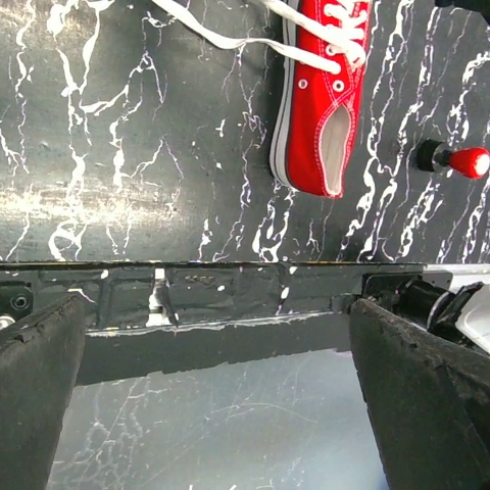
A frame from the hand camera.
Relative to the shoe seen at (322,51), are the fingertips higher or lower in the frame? lower
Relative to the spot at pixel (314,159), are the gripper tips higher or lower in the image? lower
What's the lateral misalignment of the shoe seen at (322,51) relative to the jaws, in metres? right 0.088 metres
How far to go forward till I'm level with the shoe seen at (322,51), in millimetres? 293 millimetres
